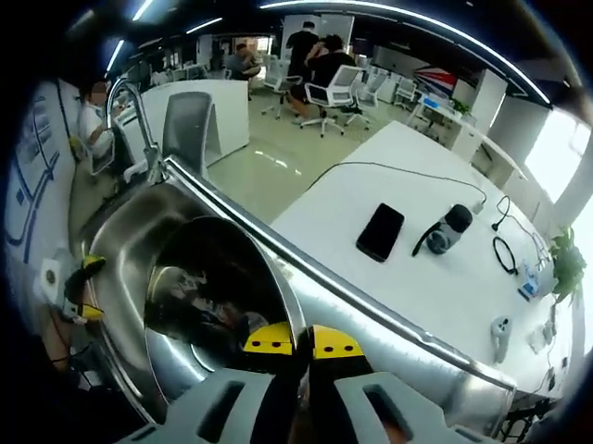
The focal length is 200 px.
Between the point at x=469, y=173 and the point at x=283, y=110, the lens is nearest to the point at x=469, y=173.
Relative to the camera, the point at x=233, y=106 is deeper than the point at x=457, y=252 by 106.3 centimeters.
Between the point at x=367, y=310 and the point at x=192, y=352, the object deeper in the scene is the point at x=367, y=310.
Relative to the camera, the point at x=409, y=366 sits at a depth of 22.0 centimeters.
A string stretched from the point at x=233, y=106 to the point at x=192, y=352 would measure 193.3 centimeters.
